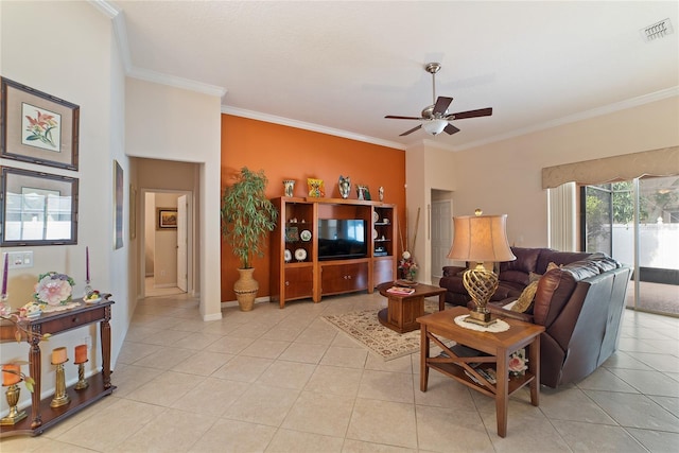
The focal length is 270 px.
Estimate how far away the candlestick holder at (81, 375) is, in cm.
215.8
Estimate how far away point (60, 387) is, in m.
1.933
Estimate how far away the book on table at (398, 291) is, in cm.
356.6
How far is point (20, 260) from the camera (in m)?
1.897
